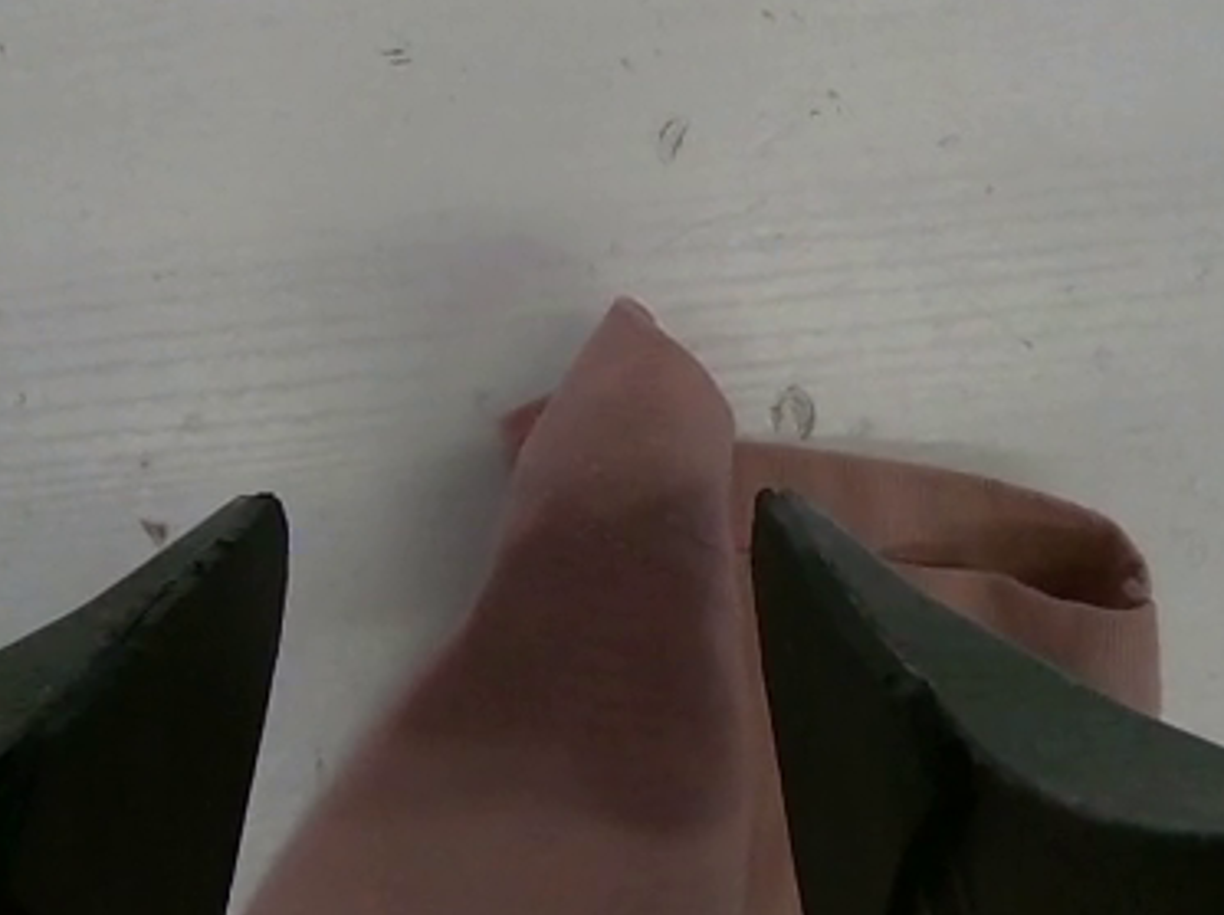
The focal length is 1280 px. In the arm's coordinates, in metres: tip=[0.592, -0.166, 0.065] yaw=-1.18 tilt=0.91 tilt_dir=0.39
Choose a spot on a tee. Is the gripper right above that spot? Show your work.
Tee: pixel (621, 624)
Going straight down, the gripper lands at: (529, 497)
Gap right in the image ≈ 0.012 m
Gap up in the image ≈ -0.017 m
Image right, in the arm's axes = (cos(yaw), sin(yaw)) = (cos(-1.18), sin(-1.18)) = (0.381, -0.925)
Image up, in the arm's axes = (-sin(yaw), cos(yaw)) = (0.925, 0.381)
Move = gap right * image right + gap up * image up = 0.012 * (0.381, -0.925) + (-0.017) * (0.925, 0.381) = (-0.011, -0.018) m
Goal = tip + move = (0.592, -0.166) + (-0.011, -0.018) = (0.581, -0.184) m
Distance to move = sqrt((-0.011)^2 + (-0.018)^2) = 0.021 m
Lined up (within 0.02 m)? 0.021 >= 0.02, so no
